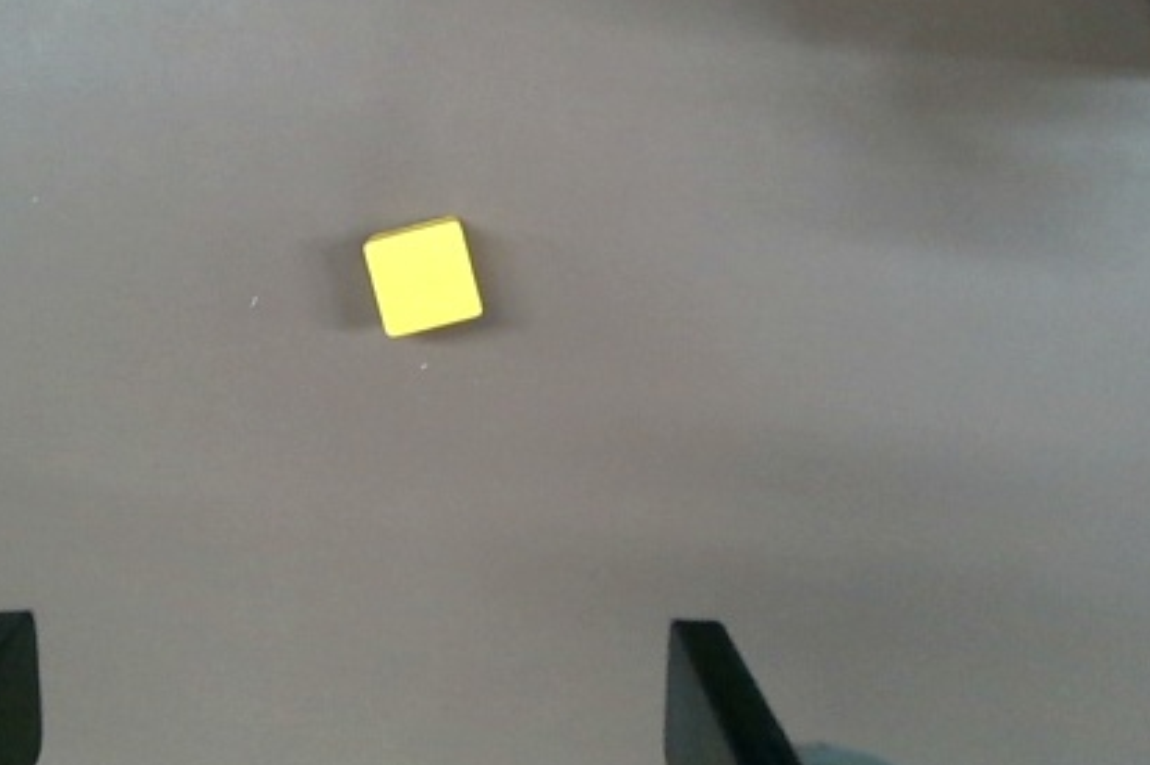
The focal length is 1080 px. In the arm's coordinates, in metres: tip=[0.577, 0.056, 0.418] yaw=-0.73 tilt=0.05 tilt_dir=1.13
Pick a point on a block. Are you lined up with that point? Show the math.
Block: at (428, 281)
Spot straight below the gripper: (416, 326)
Gap right in the picture ≈ 0.007 m
Gap up in the picture ≈ 0.022 m
Picture right, in the arm's axes = (cos(yaw), sin(yaw)) = (cos(-0.73), sin(-0.73)) = (0.745, -0.667)
Picture up, in the arm's axes = (-sin(yaw), cos(yaw)) = (0.667, 0.745)
Move = gap right × picture right + gap up × picture up = 0.007 × (0.745, -0.667) + 0.022 × (0.667, 0.745) = (0.020, 0.012) m
Target = tip + move = (0.577, 0.056) + (0.020, 0.012) = (0.597, 0.068) m
Length of the move = √(0.020² + 0.012²) = 0.023 m
Lined up (within 0.02 m)? 0.023 ≥ 0.02, so no
